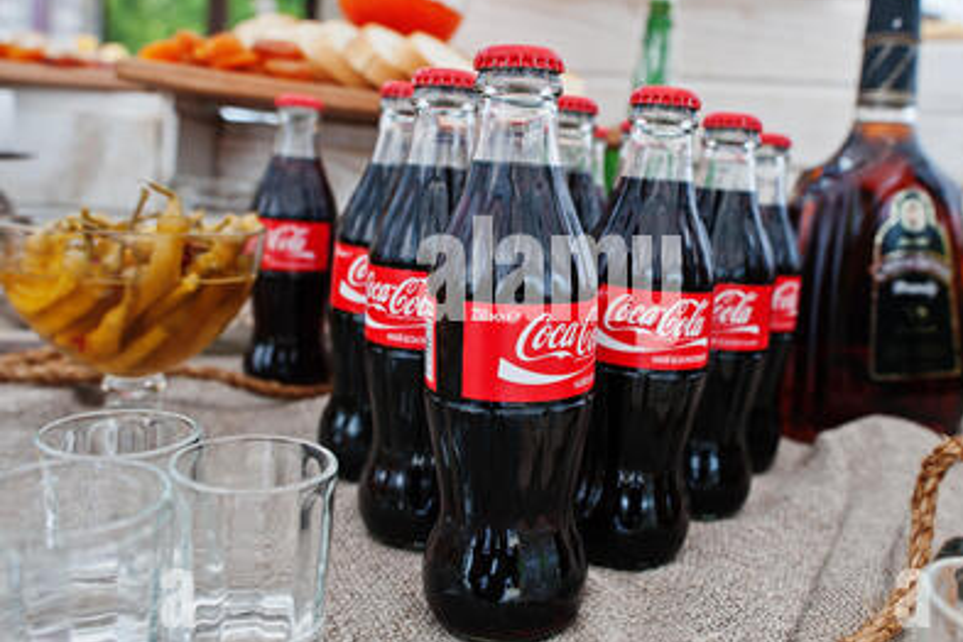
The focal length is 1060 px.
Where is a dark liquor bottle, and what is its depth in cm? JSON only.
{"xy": [880, 258], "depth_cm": 57.6}
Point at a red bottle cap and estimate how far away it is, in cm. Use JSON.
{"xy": [518, 57], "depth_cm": 35.2}
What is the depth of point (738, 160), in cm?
47.0
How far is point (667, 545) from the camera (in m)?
0.425
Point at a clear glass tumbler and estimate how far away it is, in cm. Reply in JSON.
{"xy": [251, 545], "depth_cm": 34.0}
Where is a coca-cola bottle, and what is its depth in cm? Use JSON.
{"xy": [513, 371], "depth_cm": 35.6}
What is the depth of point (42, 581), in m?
0.301
